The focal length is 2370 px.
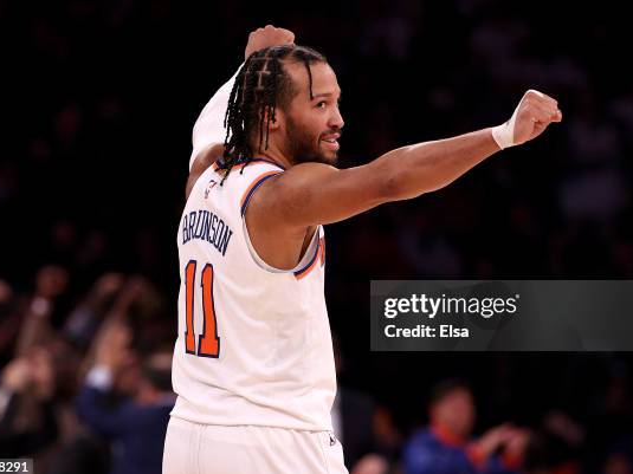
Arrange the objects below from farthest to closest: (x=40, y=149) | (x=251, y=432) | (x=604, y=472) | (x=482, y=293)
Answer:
(x=40, y=149) > (x=604, y=472) > (x=482, y=293) > (x=251, y=432)

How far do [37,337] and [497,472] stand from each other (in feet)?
11.8

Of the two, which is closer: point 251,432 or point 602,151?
point 251,432

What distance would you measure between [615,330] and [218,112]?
19.0 feet

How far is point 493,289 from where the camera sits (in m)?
13.9

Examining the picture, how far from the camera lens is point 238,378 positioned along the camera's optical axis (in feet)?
22.8

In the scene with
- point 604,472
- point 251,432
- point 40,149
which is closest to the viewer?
point 251,432

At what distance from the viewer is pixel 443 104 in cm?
1953

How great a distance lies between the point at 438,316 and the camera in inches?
495

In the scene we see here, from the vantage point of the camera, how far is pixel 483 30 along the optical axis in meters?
20.4

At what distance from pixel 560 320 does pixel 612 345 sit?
3.34ft

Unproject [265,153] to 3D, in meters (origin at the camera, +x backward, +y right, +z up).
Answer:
(-7.26, -0.16, 0.26)

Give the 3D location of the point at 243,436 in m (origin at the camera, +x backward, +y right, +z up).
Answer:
(-6.84, -0.21, -0.58)

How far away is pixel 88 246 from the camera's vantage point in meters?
19.3

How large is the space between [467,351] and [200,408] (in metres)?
9.23

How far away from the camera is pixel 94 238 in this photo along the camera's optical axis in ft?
63.4

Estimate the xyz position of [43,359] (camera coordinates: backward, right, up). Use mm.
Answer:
(-14697, -1694, -763)

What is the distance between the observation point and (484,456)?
1562cm

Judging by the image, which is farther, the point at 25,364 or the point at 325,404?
the point at 25,364

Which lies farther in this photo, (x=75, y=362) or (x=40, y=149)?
(x=40, y=149)

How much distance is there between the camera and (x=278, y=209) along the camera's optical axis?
668cm

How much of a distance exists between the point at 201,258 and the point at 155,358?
249 inches

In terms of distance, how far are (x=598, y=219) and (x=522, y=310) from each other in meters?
4.81
